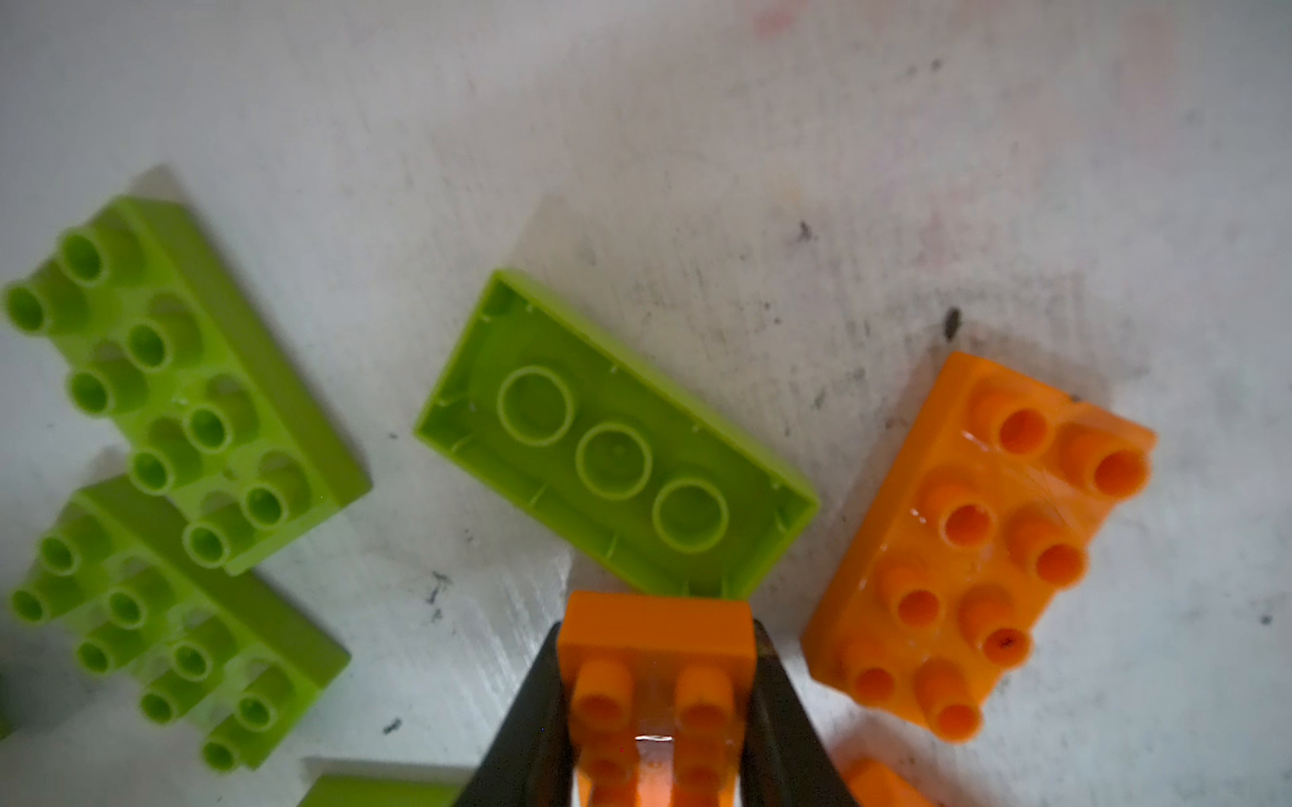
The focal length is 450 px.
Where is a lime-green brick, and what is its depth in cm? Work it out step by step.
Position in the image: (554, 413)
Opposite edges: (457, 345), (772, 564)
Size in pixels = sqrt((772 - 457)^2 + (564 - 345)^2) = 384 px
Physical size ≈ 6.7 cm
Depth = focal length * physical size / size in pixels = 450 * 6.7 / 384 = 7.9 cm
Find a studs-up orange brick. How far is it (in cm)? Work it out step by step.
Position in the image: (1016, 466)
Opposite edges: (893, 713), (1061, 392)
Size in pixels = sqrt((1061 - 893)^2 + (713 - 392)^2) = 362 px
Physical size ≈ 6.1 cm
Depth = focal length * physical size / size in pixels = 450 * 6.1 / 362 = 7.6 cm
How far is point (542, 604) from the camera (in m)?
0.102
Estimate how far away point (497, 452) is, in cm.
8.7
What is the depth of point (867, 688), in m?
0.084
